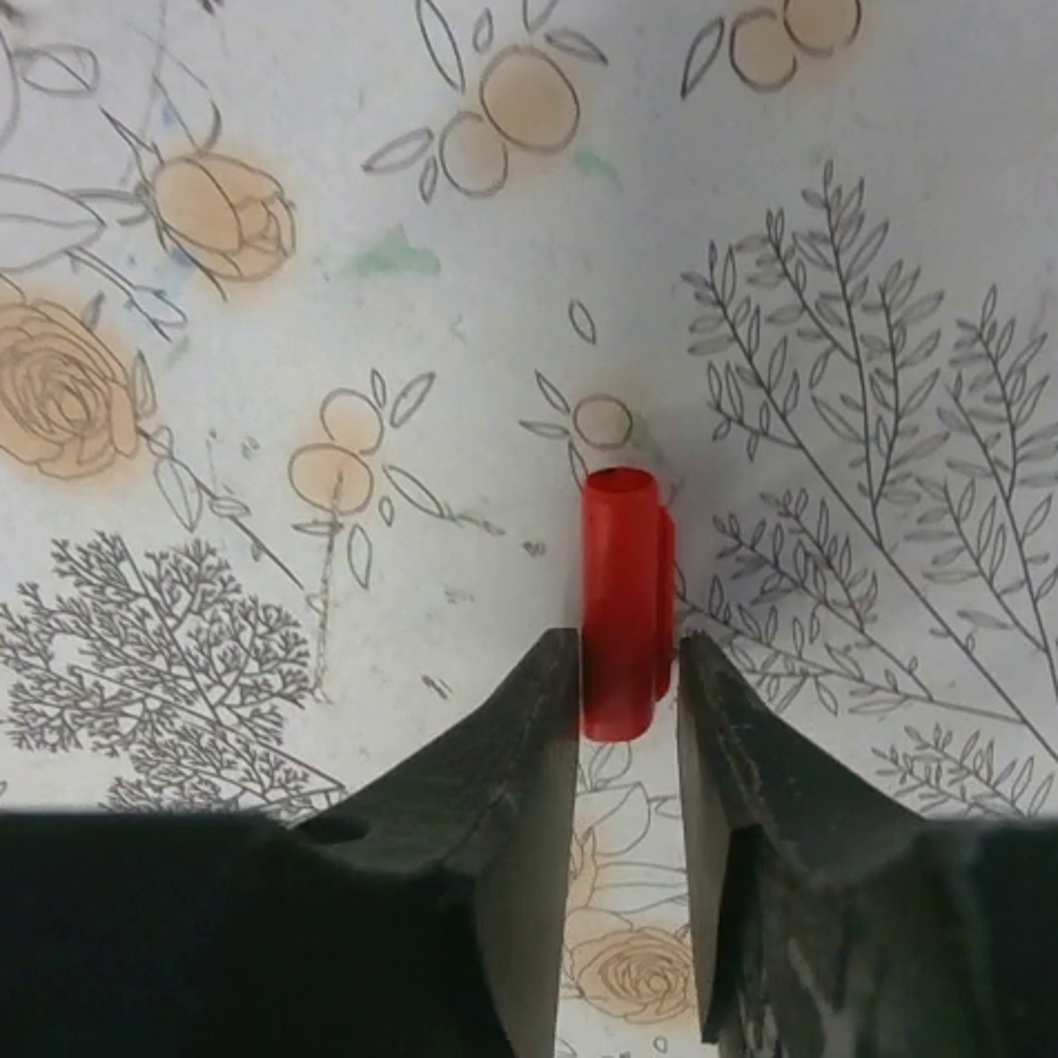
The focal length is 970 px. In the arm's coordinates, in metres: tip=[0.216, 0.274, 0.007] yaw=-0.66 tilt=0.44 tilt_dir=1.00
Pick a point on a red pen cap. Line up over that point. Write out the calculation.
Red pen cap: at (624, 595)
Going straight down, the gripper lands at: (626, 647)
Gap right in the image ≈ 0.000 m
Gap up in the image ≈ 0.013 m
Image right, in the arm's axes = (cos(yaw), sin(yaw)) = (cos(-0.66), sin(-0.66)) = (0.790, -0.613)
Image up, in the arm's axes = (-sin(yaw), cos(yaw)) = (0.613, 0.790)
Move = gap right * image right + gap up * image up = 0.000 * (0.790, -0.613) + 0.013 * (0.613, 0.790) = (0.008, 0.010) m
New position = tip + move = (0.216, 0.274) + (0.008, 0.010) = (0.224, 0.284) m
Distance to move = sqrt(0.008^2 + 0.010^2) = 0.013 m
Lined up before moving (within 0.02 m)? 0.013 < 0.02, so yes
